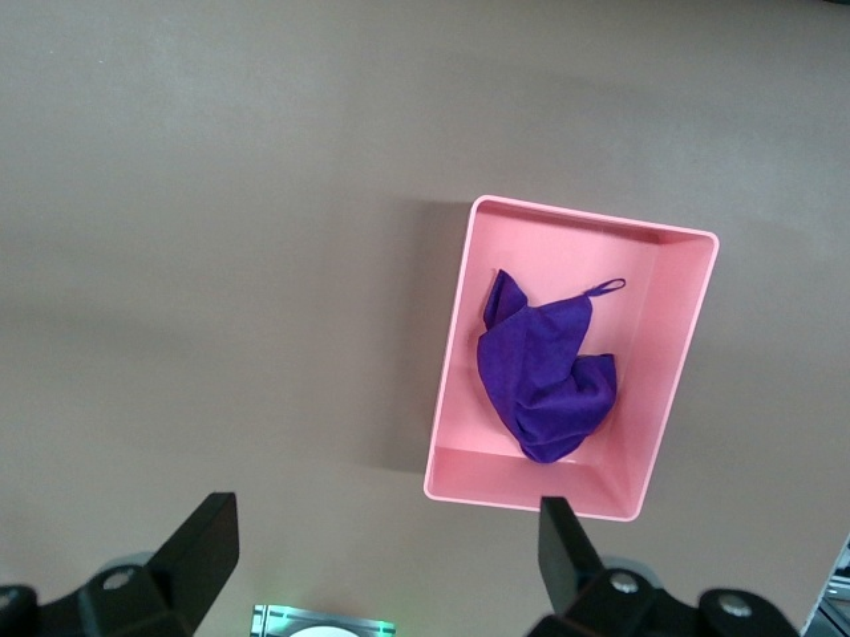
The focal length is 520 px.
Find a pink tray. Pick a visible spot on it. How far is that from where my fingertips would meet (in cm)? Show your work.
Where the fingertips would meet: at (394, 507), depth ≈ 16.4 cm
Pink tray: at (559, 251), depth ≈ 58.3 cm
Forward = object depth - fingertip depth = 58.3 - 16.4 = 41.9 cm
Right of the fingertips ≈ 16.0 cm
Down from the fingertips ≈ -13.8 cm
Distance = √(forward² + right² + down²) = √(41.9² + 16.0² + (-13.8)²) = 46.9 cm
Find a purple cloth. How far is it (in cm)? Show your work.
Position in the image: (553, 394)
Edge pixels: (539, 461), (552, 303)
Size in the image = √((552 - 539)² + (461 - 303)²) = 159 px
Real size ≈ 19.2 cm
Depth = focal length × real size / size in the image = 520 × 19.2 / 159 = 62.8 cm
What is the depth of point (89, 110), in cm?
53.1
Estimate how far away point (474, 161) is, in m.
0.555
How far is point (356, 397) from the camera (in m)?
0.621
